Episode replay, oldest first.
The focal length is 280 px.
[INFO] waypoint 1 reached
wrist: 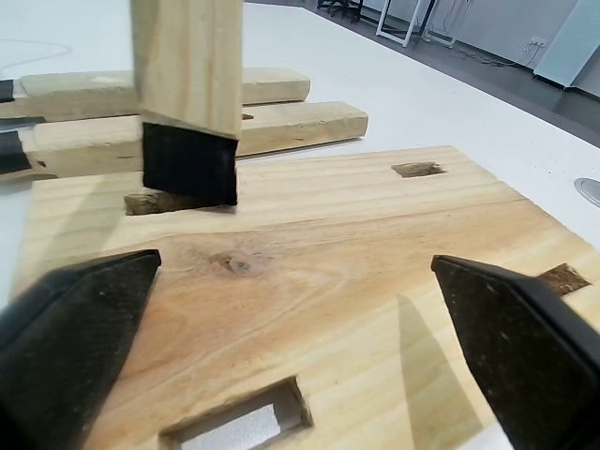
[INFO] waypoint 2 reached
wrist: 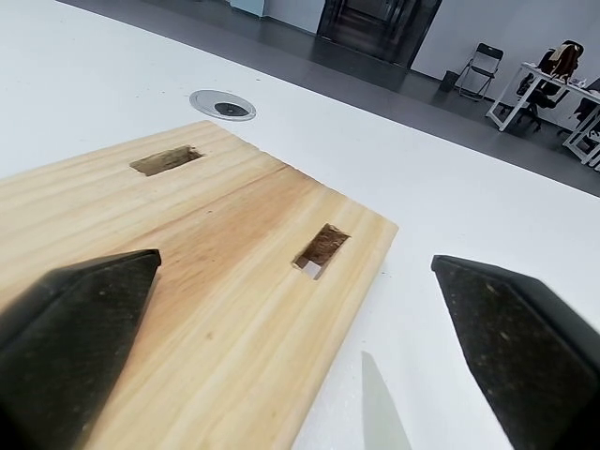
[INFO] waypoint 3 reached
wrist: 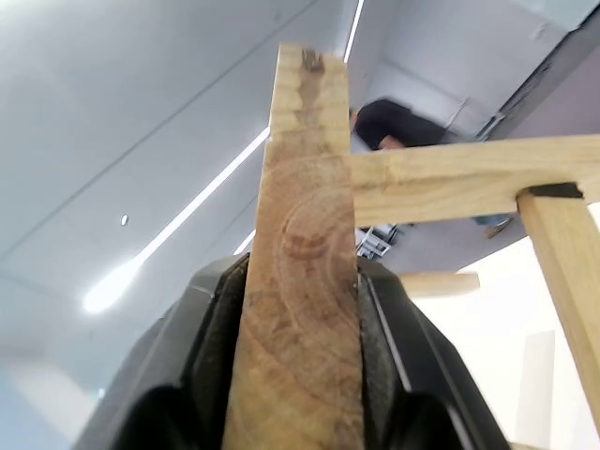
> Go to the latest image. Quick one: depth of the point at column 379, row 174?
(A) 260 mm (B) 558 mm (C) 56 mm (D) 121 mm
D
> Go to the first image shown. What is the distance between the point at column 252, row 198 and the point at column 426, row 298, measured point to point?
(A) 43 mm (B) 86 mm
B
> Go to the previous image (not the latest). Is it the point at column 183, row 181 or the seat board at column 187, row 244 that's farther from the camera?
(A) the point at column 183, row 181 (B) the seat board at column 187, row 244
A
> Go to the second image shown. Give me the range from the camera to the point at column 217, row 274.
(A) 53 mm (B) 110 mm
B
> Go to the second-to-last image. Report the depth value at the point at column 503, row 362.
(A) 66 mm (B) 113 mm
A
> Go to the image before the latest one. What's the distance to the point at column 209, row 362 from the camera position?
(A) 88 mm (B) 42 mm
A
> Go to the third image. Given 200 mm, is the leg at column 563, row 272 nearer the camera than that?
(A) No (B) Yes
B
